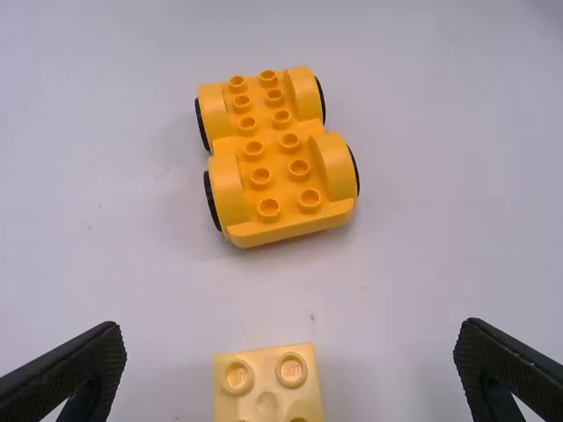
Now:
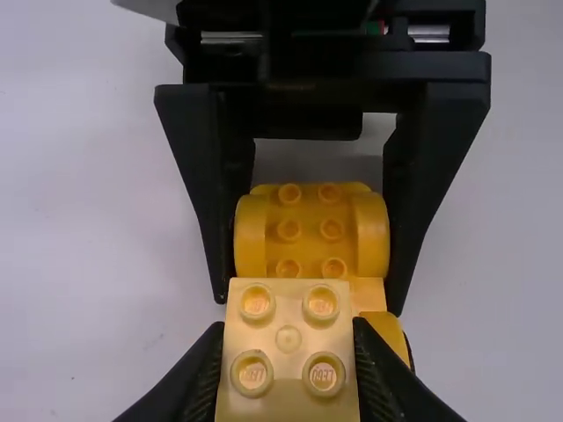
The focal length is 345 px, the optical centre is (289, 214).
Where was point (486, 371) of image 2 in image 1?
[411, 151]
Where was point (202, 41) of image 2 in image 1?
out of view
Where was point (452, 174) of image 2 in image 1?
moved
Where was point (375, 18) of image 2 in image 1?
out of view
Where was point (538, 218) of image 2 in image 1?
[437, 66]
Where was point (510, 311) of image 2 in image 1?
[423, 118]
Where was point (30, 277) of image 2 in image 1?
[51, 155]
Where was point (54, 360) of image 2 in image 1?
[85, 198]
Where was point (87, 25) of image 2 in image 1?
out of view
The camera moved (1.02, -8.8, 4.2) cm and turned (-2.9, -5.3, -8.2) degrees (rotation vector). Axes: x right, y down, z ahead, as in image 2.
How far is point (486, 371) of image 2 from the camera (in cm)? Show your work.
In image 1: (411, 151)
Lens distortion: small
Corrected for the turn = (411, 151) rotated by (2.9, 5.3, 8.2) degrees = (459, 151)
Disparity in y = 151 - 371 = -220 px
Pixels from centre = 151 - 214 = -63 px
Depth = (focal length * move down - pixels from centre * move ahead) / disparity = (345 * (-8.8) - (-63) * 4.2) / (-220) = (-3036 - (-264.6)) / (-220) = -2771.4 / (-220) = 12.6 cm
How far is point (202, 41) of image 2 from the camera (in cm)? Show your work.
In image 1: out of view, so can't triangulate
Depth by eye ≈ 11.3 cm
